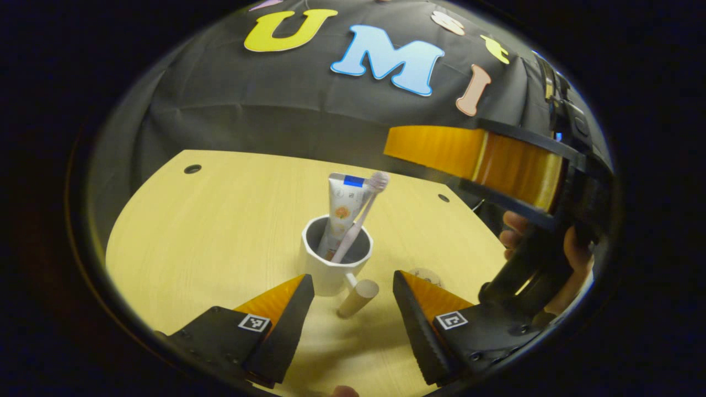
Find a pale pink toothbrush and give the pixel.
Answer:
(367, 207)

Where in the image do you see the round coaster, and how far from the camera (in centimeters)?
[425,274], 30.2 centimeters

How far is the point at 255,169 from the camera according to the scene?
436 mm

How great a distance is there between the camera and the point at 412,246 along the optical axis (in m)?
0.36

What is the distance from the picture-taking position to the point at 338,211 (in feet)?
0.59

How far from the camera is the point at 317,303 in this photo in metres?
0.21

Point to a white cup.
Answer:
(331, 264)

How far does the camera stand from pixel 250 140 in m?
0.52

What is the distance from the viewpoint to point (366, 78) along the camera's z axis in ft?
1.42

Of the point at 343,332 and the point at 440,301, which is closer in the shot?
the point at 440,301

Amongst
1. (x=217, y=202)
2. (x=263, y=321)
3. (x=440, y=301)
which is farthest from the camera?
(x=217, y=202)

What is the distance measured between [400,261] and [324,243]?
0.594 ft

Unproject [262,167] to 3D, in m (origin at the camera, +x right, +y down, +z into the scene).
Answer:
(-0.260, -0.122, 0.457)

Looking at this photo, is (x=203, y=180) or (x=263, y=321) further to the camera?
(x=203, y=180)

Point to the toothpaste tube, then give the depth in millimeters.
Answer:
(343, 207), 176 millimeters

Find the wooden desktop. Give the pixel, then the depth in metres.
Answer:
(220, 237), 0.234 metres

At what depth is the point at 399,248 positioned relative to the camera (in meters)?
0.35

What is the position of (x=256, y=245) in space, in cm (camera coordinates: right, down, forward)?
(-15.7, 7.7, 25.1)

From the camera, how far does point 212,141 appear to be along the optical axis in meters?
0.47

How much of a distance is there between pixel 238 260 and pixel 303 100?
53.5cm

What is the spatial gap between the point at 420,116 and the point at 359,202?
0.58 meters

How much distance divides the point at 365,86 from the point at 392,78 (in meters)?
0.10
